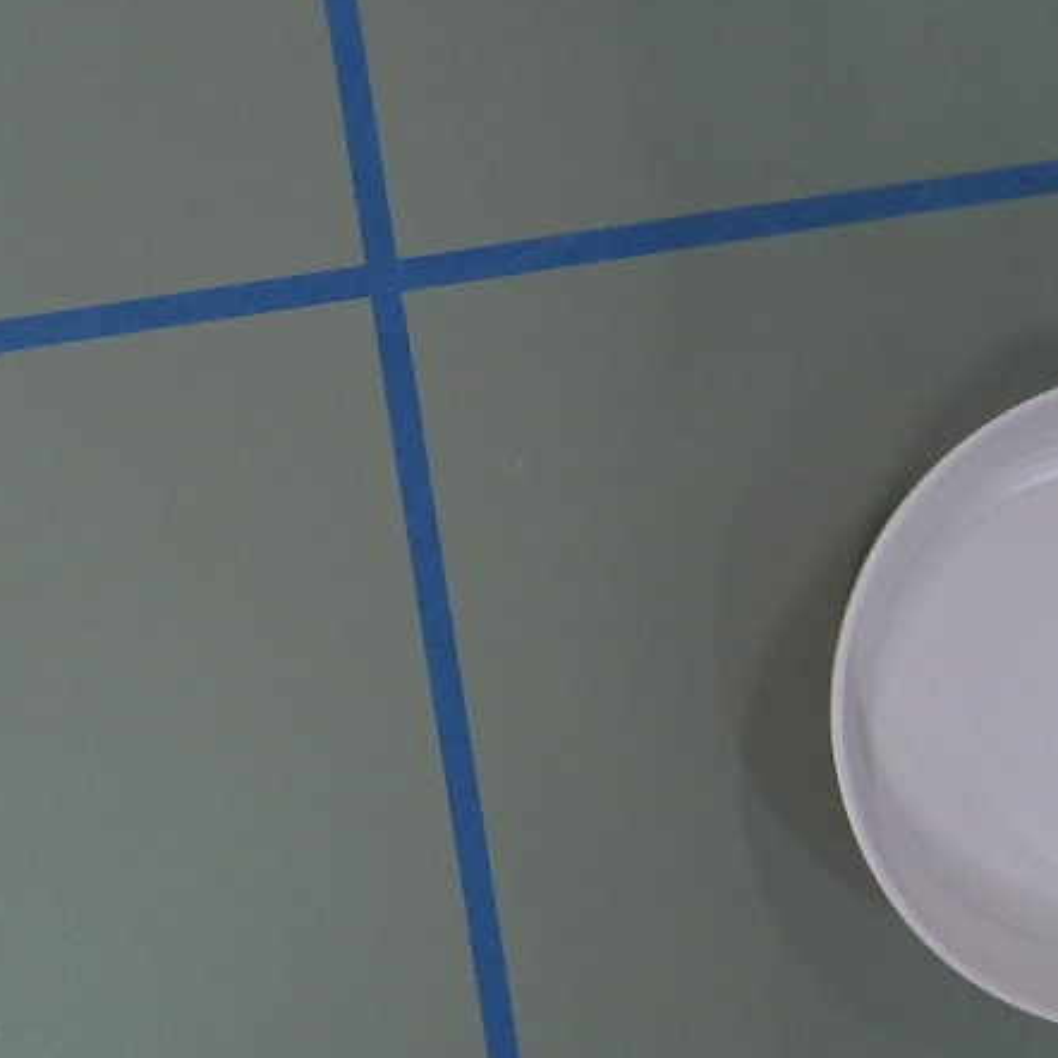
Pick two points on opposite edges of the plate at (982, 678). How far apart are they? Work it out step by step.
Real span: about 16.8 cm
Edges: (982, 429), (982, 987)
Apparent span = 987 - 429 = 558 px
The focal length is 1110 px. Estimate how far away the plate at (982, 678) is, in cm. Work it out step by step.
Depth = focal length * real span / apparent span = 1110 * 16.8 / 558 = 33.4 cm
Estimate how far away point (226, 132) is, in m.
0.350
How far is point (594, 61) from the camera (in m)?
0.348
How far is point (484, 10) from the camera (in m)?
0.348
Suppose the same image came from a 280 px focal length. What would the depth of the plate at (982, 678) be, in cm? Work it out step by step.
Depth = focal length * real span / apparent span = 280 * 16.8 / 558 = 8.4 cm
